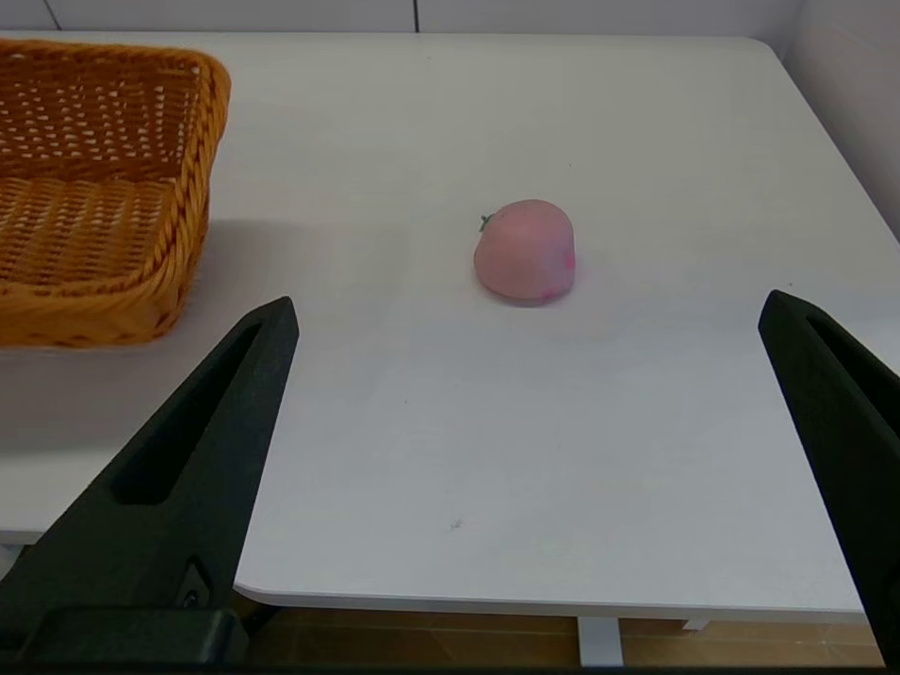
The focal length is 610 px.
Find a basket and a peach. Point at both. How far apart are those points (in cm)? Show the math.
Basket: at (38, 185), depth: about 42.2 cm
Peach: at (524, 252), depth: about 34.3 cm
Gap across the image: about 33.7 cm
Depth gap = 42.2 - 34.3 = 7.9 cm
Total distance = sqrt(gap across the image^2 + depth gap^2) = sqrt(33.7^2 + 7.9^2) = 34.6 cm
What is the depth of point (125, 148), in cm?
40.7
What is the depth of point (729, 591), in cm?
24.7
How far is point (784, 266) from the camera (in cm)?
37.5
